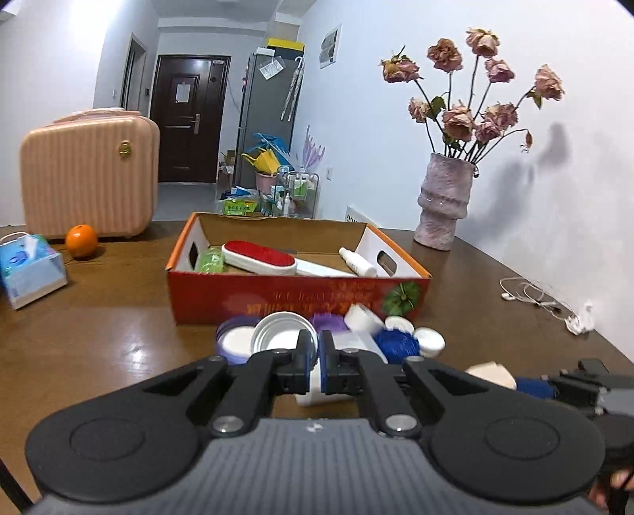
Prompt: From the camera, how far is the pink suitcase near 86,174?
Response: 39.9 centimeters.

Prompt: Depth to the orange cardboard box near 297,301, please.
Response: 33.3 centimeters.

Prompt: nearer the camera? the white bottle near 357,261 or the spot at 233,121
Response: The white bottle near 357,261.

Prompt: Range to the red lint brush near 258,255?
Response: 44.5 centimeters.

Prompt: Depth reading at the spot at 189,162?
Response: 418.9 centimeters.

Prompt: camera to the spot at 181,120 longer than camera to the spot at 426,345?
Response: Yep.

